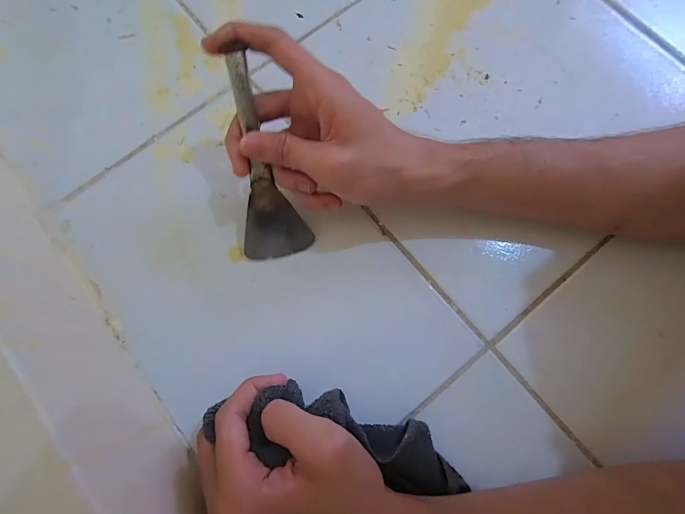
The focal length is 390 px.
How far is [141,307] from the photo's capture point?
0.961 feet

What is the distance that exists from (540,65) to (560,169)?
0.146 m

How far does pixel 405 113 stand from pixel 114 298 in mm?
274

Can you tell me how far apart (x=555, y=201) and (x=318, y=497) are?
22.8 centimetres

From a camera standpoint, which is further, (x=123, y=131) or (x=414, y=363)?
(x=123, y=131)

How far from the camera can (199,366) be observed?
0.935 ft

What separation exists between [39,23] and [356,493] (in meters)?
0.466

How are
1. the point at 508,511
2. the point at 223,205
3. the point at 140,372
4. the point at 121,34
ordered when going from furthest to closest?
the point at 121,34 → the point at 223,205 → the point at 140,372 → the point at 508,511

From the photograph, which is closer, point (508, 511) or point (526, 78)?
point (508, 511)

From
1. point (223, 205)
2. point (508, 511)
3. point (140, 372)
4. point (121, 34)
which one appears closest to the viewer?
point (508, 511)

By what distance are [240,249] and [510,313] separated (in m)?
0.208

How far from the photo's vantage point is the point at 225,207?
311 mm

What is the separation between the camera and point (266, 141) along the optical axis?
9.78 inches

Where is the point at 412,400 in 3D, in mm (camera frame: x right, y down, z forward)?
(49, 101, 276)

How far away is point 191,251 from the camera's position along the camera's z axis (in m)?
0.306

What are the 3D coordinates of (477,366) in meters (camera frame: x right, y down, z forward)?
(0.096, 0.078, 0.278)

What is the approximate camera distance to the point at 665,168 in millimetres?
247

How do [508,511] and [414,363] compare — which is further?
[414,363]

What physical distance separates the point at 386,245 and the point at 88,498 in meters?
0.227

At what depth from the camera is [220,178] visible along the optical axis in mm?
315

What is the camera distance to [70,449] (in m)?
0.178

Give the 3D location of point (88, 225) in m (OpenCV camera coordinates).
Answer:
(-0.200, -0.025, 0.306)

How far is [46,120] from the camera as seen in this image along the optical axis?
1.086 ft
